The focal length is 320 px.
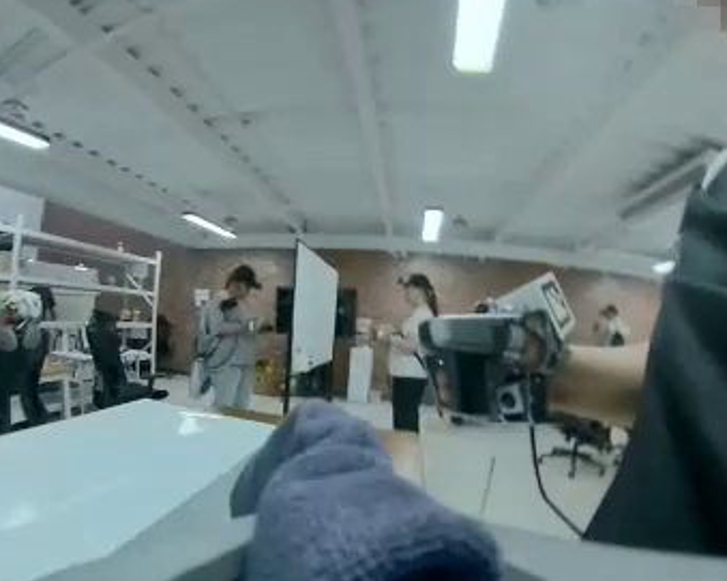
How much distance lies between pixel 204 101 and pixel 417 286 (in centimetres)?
216.7

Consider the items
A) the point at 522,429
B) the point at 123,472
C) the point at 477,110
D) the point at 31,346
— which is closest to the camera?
the point at 123,472

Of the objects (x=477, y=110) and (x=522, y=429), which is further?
(x=522, y=429)

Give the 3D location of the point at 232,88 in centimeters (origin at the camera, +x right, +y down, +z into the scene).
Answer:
(-89.7, -148.7, 209.5)

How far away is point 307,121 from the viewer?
8.334 feet

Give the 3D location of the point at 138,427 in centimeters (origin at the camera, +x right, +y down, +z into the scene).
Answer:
(-33.9, 19.7, 38.7)

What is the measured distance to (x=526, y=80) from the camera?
1.814 m

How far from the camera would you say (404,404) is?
7.804ft

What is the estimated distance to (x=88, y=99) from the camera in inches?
73.50

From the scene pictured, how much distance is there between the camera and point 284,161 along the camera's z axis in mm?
3226

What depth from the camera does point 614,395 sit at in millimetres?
298

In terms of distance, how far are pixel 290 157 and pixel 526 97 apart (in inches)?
84.02

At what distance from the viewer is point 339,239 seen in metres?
4.934

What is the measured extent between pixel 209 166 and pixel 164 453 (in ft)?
11.608

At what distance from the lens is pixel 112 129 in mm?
2313

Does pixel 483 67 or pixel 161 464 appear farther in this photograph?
pixel 483 67

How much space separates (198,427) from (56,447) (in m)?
0.209
